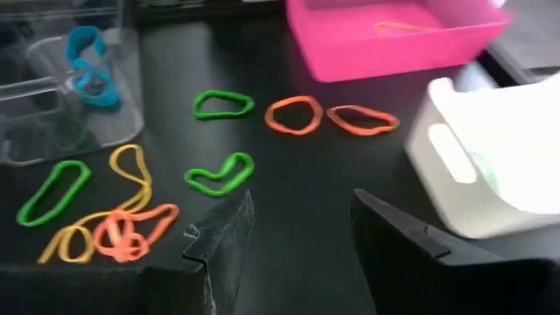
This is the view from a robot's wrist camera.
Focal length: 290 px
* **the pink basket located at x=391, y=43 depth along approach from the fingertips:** 26 centimetres
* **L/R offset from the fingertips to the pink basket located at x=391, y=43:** right: 12 centimetres
